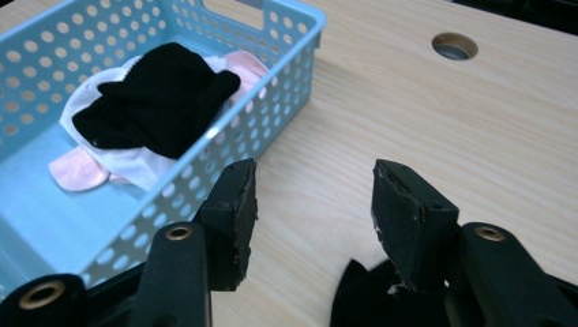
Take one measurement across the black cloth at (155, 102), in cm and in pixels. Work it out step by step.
Real size: about 10.3 cm
Edge pixels: (117, 149), (196, 54)
Apparent size = sqrt((196 - 117)^2 + (149 - 54)^2) = 124 px
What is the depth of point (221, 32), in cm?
30.6
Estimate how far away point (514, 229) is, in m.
0.221
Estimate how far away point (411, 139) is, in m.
0.266
